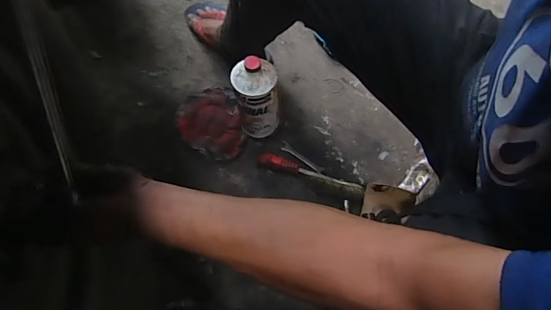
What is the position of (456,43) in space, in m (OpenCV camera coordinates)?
(0.227, -0.140, 0.453)

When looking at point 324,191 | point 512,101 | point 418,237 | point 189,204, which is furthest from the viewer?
point 324,191

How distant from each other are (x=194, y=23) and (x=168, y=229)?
0.711m

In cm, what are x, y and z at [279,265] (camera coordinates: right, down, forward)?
(0.3, 9.5, 31.9)

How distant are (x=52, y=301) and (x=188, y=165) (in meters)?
0.397

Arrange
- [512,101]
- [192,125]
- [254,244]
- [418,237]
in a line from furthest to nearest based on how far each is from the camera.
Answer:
[192,125] > [254,244] > [418,237] > [512,101]

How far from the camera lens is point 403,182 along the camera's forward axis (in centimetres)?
77.3

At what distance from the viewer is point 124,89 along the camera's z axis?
890 millimetres

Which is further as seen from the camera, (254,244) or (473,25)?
(473,25)

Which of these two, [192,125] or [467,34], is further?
[192,125]

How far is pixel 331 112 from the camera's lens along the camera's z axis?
87.1cm

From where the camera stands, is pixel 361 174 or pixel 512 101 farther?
pixel 361 174

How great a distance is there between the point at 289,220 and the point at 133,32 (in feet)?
2.727

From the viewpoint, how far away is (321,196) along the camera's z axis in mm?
773

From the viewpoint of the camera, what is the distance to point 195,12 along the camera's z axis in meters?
0.959

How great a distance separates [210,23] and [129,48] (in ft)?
0.704

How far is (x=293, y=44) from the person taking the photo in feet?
3.143

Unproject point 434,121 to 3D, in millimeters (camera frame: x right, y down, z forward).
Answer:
(213, -44, 485)

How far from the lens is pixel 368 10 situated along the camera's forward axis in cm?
47.1

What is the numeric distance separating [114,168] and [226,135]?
43.2cm

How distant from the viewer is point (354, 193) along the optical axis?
765mm

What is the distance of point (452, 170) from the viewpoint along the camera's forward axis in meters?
0.443

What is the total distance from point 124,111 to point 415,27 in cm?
65.4
